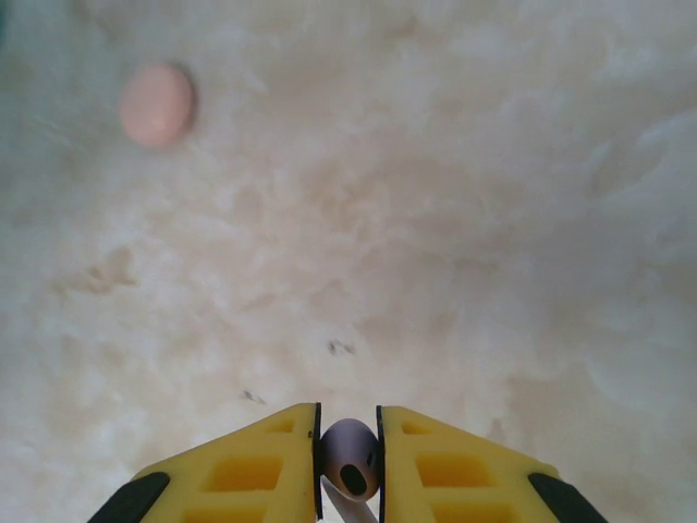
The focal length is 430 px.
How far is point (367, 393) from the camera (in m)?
0.187
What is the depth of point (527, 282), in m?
0.166
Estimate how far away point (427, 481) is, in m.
0.070
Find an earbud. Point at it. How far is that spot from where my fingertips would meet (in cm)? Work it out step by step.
Where the fingertips would meet: pixel (351, 428), depth ~ 9.3 cm
Earbud: pixel (350, 444), depth ~ 8.7 cm
Ahead = object depth - fingertip depth = 8.7 - 9.3 = -0.6 cm
Right of the fingertips ~ 0.0 cm
Down from the fingertips ~ 0.1 cm
Straight-line distance = sqrt(ahead**2 + right**2 + down**2) = sqrt((-0.6)**2 + 0.0**2 + 0.1**2) = 0.6 cm
